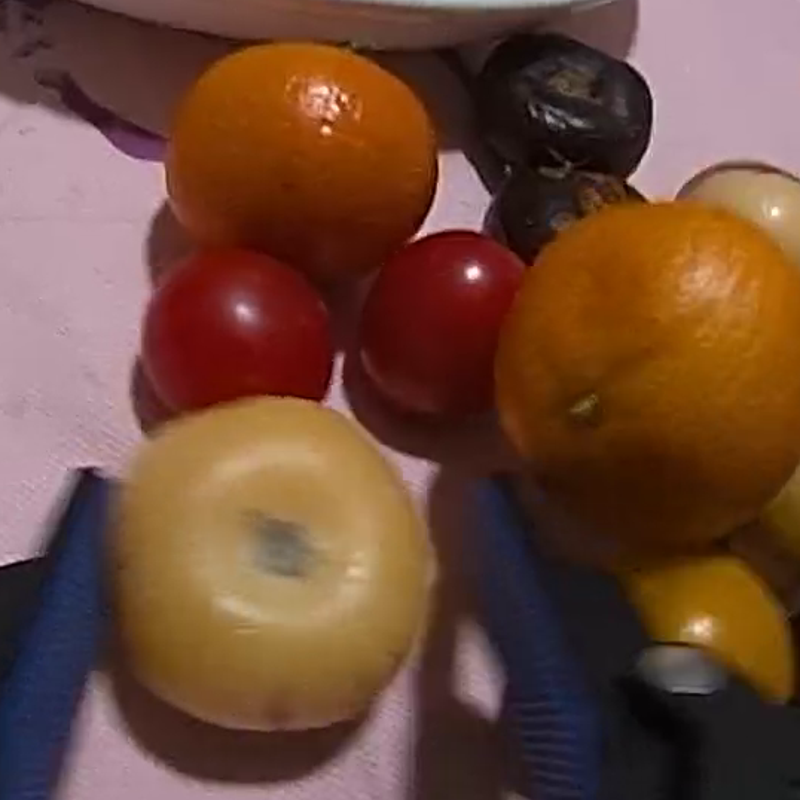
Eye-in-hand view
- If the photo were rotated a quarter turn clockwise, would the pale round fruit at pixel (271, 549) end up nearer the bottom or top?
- Top.
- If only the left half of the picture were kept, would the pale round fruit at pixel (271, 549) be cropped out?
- No.
